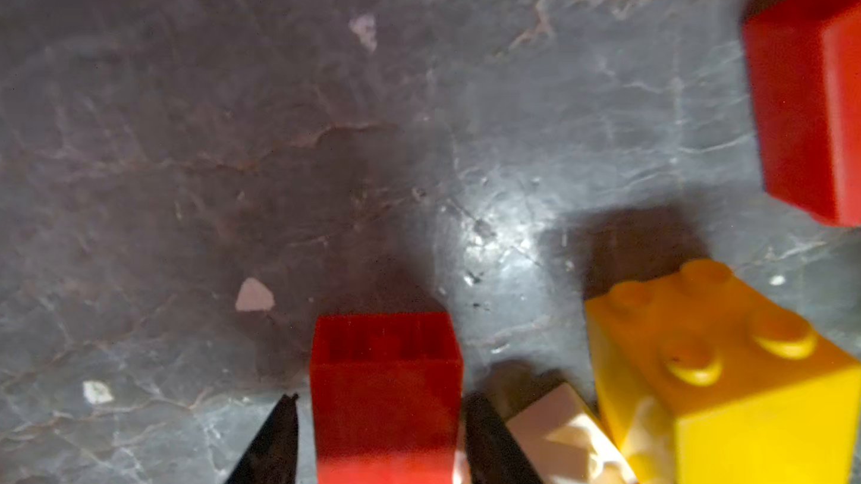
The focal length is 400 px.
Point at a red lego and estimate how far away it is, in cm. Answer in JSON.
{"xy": [385, 369], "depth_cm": 8.2}
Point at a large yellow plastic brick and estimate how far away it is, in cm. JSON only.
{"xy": [729, 396], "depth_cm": 6.8}
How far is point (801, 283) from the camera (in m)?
0.098
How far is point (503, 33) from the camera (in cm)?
7.5
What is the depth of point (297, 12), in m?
0.072
